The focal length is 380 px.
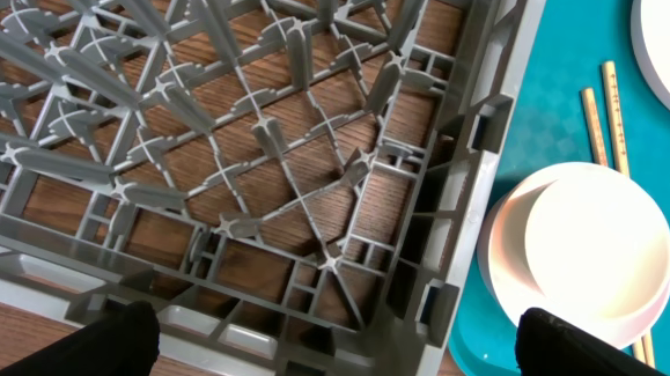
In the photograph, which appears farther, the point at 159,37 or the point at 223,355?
the point at 159,37

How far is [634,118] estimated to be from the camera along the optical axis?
0.941ft

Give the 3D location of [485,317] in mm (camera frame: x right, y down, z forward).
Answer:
(109, 94, 270)

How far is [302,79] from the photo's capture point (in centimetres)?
24.6

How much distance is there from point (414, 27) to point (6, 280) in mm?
275

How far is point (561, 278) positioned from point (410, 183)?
0.115m

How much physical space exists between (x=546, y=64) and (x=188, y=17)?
268mm

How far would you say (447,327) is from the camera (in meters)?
0.171

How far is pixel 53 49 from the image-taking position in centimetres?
17.8

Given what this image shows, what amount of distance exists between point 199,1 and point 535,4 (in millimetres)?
166

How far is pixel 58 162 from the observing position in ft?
0.647

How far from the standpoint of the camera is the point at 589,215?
190 millimetres

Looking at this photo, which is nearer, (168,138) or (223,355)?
(223,355)

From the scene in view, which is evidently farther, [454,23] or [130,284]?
[454,23]

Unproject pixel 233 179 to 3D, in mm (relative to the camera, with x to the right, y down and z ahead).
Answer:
(-70, -6, 258)

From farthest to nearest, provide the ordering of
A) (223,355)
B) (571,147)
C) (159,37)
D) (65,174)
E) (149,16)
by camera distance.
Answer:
1. (571,147)
2. (159,37)
3. (149,16)
4. (65,174)
5. (223,355)

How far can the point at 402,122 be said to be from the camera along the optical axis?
278mm

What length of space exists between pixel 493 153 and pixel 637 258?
3.71 inches

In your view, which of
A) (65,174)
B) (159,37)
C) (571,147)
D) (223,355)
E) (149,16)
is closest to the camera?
(223,355)

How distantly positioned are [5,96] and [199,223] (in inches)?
5.90

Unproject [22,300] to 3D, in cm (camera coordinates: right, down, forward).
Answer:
(-13.4, 4.8, 16.1)

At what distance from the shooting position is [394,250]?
258 millimetres

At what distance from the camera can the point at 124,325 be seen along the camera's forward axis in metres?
0.081
